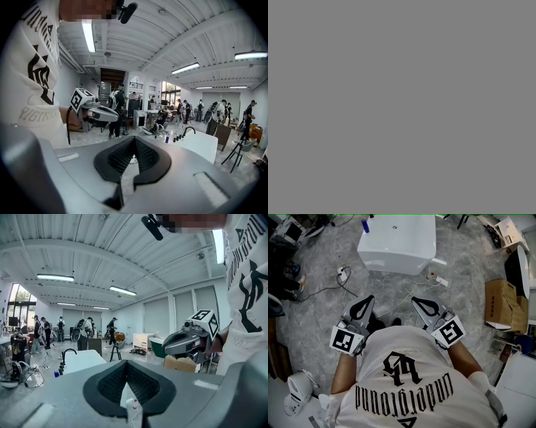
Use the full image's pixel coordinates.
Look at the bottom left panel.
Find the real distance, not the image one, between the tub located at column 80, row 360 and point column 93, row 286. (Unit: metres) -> Roughly 2.956m.
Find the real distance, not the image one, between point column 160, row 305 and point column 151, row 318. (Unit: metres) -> Roughly 0.848m.
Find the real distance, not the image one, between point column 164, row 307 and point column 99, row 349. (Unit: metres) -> Roughly 3.377m.
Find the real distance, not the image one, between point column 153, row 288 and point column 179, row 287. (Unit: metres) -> Roughly 1.138m.
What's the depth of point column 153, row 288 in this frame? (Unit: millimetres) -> Roughly 3377mm.
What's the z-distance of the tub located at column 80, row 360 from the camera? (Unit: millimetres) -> Around 1142mm.
